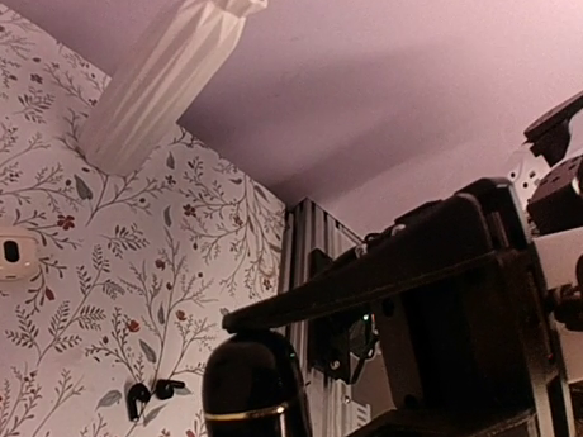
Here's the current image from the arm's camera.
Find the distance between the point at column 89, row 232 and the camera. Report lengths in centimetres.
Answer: 37.6 centimetres or so.
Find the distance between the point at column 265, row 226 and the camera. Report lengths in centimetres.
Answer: Its depth is about 59.2 centimetres.
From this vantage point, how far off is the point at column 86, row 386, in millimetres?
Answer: I'd estimate 287 millimetres.
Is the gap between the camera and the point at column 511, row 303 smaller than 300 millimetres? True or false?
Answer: true
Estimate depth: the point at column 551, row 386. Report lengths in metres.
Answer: Around 0.120 metres.
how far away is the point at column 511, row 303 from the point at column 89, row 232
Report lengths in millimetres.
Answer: They're about 364 millimetres apart.
